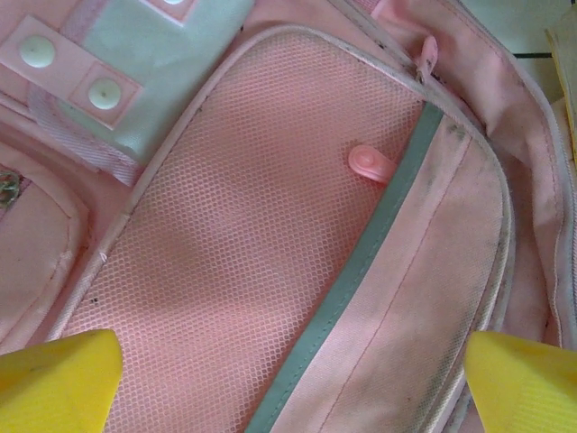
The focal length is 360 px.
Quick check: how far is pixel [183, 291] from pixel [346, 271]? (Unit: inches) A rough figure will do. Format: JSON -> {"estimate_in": 3}
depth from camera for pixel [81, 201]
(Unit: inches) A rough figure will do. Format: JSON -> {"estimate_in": 6}
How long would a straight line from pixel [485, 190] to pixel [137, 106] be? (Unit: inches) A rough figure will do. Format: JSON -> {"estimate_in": 6}
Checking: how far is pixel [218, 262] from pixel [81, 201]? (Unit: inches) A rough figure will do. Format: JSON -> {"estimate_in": 3}
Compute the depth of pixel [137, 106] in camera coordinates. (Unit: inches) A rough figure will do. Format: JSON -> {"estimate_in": 6}
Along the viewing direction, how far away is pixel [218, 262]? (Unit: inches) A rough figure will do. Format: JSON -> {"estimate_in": 6}
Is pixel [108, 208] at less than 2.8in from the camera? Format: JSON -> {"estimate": false}
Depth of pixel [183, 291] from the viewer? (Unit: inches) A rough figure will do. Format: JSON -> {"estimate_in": 6}
